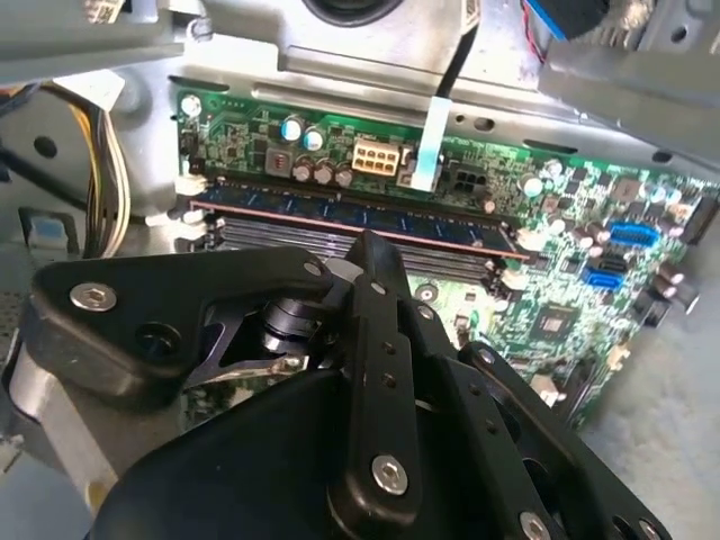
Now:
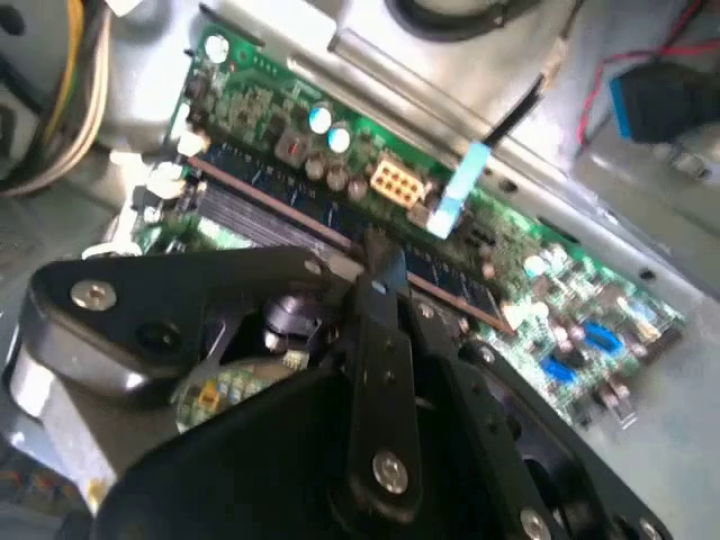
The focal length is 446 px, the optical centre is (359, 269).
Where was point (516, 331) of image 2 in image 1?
[544, 255]
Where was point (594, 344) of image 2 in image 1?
[628, 242]
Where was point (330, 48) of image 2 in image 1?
[280, 68]
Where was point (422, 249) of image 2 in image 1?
[422, 211]
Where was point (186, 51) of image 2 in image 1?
[171, 117]
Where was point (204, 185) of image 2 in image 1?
[221, 220]
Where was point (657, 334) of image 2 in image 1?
[690, 210]
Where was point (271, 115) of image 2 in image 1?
[253, 142]
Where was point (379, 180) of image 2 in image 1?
[359, 162]
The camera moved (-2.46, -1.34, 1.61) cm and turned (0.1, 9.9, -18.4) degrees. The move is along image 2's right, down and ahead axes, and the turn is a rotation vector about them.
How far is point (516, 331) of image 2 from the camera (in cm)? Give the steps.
In image 1: (544, 255)
Lens distortion: small
Without the rotation = (544, 255) rotated by (-0.1, -9.9, 18.4) degrees = (455, 301)
Shift in x = 455 - 516 = -61 px
Pixels from centre = 455 - 359 = 96 px
Depth = (focal length · move right - pixels from centre · move ahead) / shift = (446 · (-2.46) - 96 · 1.61) / (-61) = (-1097.16 - 154.56) / (-61) = -1251.72 / (-61) = 20.5 cm
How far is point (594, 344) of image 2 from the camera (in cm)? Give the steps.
In image 1: (628, 242)
Lens distortion: small
Without the rotation = (628, 242) rotated by (-0.1, -9.9, 18.4) degrees = (528, 313)
Shift in x = 528 - 594 = -66 px
Pixels from centre = 528 - 359 = 169 px
Depth = (focal length · move right - pixels from centre · move ahead) / shift = (446 · (-2.46) - 169 · 1.61) / (-66) = (-1097.16 - 272.09) / (-66) = -1369.25 / (-66) = 20.7 cm
